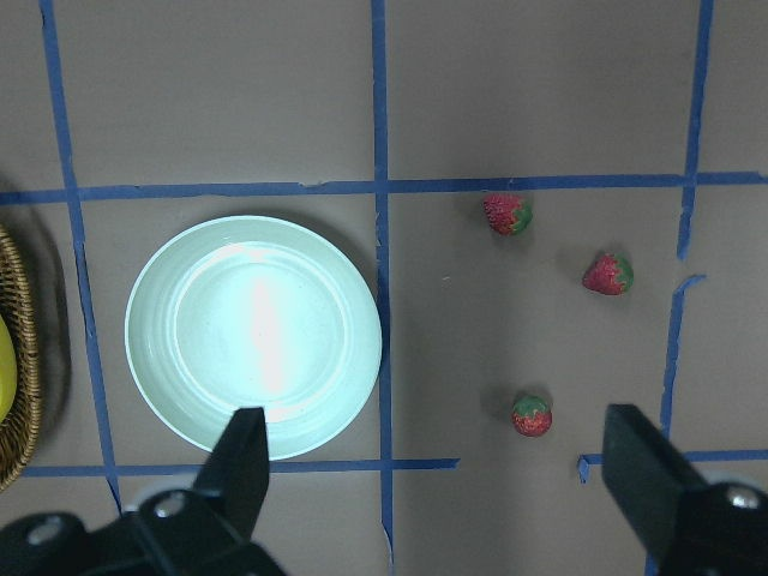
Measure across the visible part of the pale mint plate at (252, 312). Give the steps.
Actual size ≈ 19.7 cm
Opposite edges: (127, 317), (381, 354)
Size in the image = √((381 − 127)² + (354 − 317)²) = 257 px
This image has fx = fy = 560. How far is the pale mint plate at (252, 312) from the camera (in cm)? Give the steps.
Distance from the camera = focal length × actual size ÷ size in the image = 560 × 19.7 ÷ 257 = 42.9 cm
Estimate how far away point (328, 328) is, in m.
0.45
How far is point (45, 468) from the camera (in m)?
0.48
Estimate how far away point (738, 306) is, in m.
0.46
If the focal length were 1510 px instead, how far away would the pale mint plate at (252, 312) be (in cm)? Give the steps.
Distance from the camera = focal length × actual size ÷ size in the image = 1510 × 19.7 ÷ 257 = 115.7 cm
